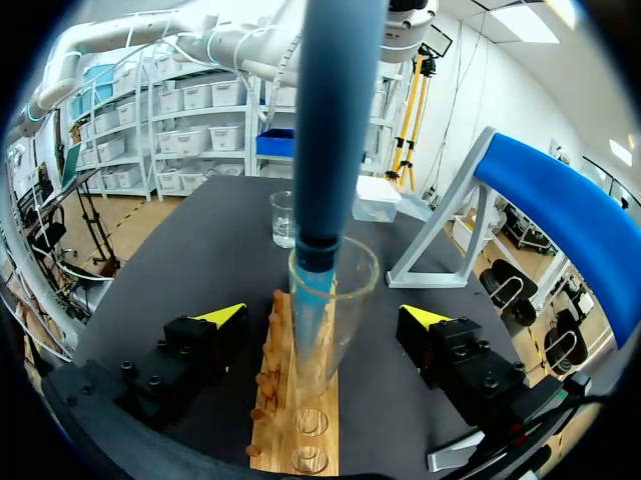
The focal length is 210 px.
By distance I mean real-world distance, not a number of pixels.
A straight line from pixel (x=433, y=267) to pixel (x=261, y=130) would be 74.8 in long.
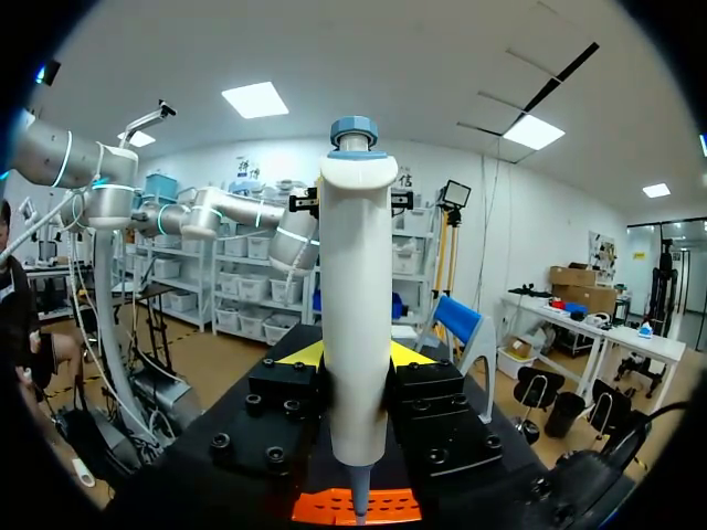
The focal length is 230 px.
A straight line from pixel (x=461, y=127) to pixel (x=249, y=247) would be 106.9 in long.
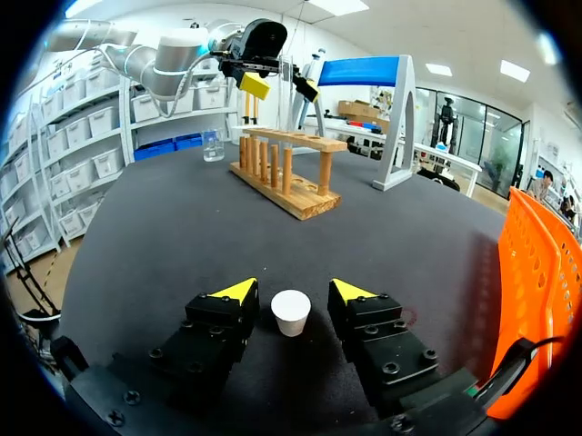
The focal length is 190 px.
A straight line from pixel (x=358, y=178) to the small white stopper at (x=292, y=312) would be 12.6 in long.
